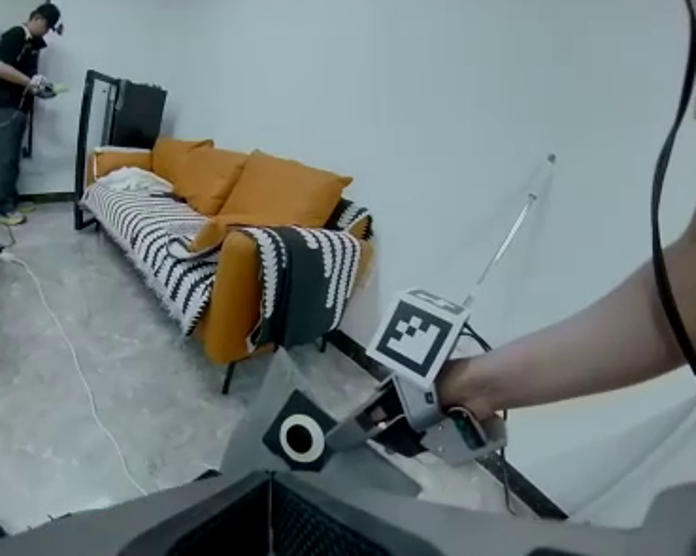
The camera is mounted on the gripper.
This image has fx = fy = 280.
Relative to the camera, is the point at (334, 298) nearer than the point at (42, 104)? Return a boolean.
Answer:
true
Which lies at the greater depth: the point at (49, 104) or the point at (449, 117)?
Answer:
the point at (49, 104)
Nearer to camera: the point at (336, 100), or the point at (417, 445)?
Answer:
the point at (417, 445)
